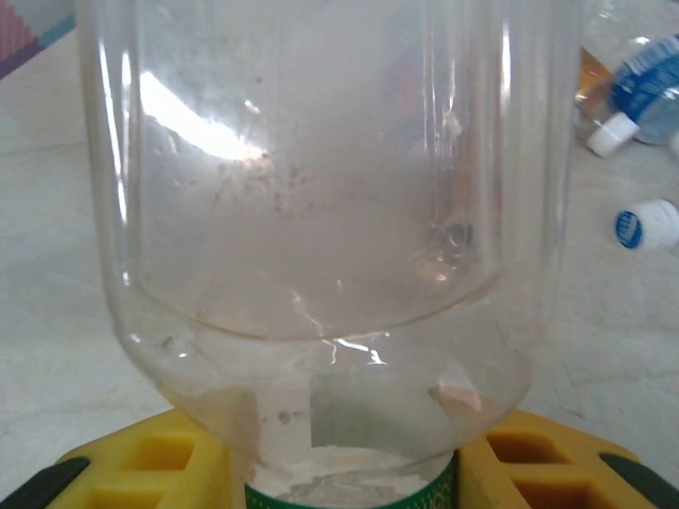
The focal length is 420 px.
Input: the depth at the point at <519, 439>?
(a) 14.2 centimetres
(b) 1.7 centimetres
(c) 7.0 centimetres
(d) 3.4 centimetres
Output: c
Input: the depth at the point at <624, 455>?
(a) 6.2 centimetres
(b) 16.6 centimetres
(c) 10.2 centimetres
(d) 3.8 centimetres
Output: a
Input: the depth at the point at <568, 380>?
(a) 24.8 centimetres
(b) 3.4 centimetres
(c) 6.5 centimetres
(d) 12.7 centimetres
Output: a
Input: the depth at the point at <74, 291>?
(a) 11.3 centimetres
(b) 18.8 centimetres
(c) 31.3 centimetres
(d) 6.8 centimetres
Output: c
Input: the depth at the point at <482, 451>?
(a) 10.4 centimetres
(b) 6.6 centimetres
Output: b
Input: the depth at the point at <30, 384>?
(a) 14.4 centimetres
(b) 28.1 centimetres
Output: b
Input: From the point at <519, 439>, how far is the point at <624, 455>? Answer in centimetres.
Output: 1.5 centimetres
